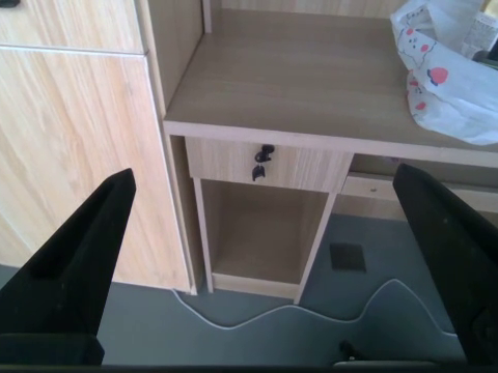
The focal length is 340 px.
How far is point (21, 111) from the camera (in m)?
0.582
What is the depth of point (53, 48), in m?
0.490
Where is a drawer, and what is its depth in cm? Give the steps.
Pixel: (304, 169)
Opposite edges: (188, 157), (345, 173)
Apparent size = sqrt((345 - 188)^2 + (173 - 157)^2) = 158 px
True size: about 28.8 cm
Distance from the camera = focal length * true size / apparent size = 340 * 28.8 / 158 = 62.0 cm
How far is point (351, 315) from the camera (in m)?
1.059
